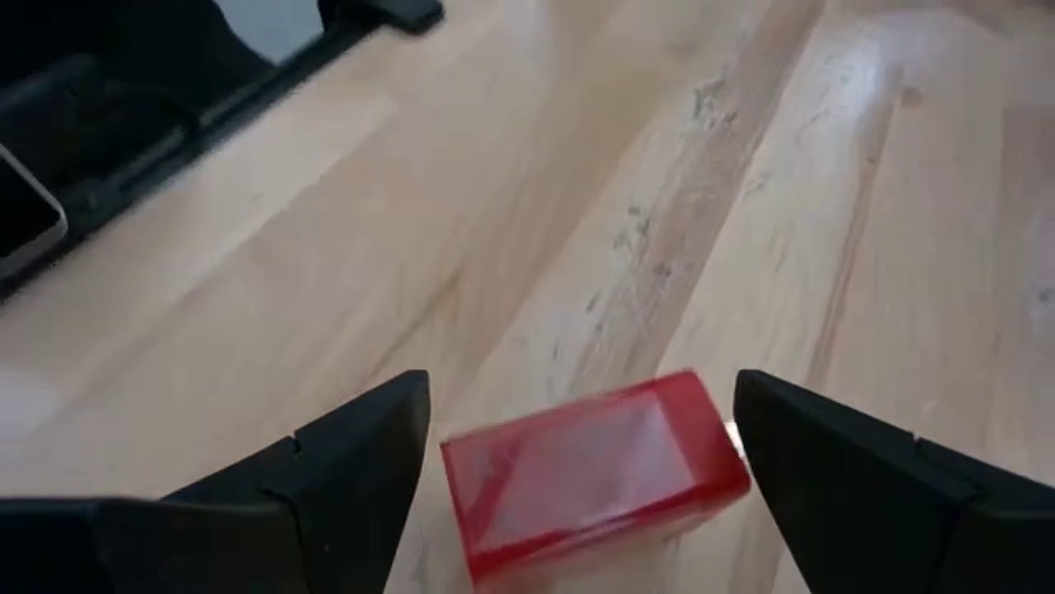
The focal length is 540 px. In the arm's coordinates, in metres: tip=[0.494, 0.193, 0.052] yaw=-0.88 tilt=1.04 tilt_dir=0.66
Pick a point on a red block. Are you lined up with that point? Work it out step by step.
Red block: at (589, 472)
Going straight down, the gripper lands at: (581, 390)
Error right in the image ≈ 0.001 m
Error up in the image ≈ -0.018 m
Image right, in the arm's axes = (cos(yaw), sin(yaw)) = (cos(-0.88), sin(-0.88)) = (0.637, -0.771)
Image up, in the arm's axes = (-sin(yaw), cos(yaw)) = (0.771, 0.637)
Move = error right × image right + error up × image up = 0.001 × (0.637, -0.771) + (-0.018) × (0.771, 0.637) = (-0.013, -0.012) m
Goal = tip + move = (0.494, 0.193) + (-0.013, -0.012) = (0.481, 0.181) m
Distance to move = √((-0.013)² + (-0.012)²) = 0.018 m
Lined up (within 0.02 m)? 0.018 < 0.02, so yes
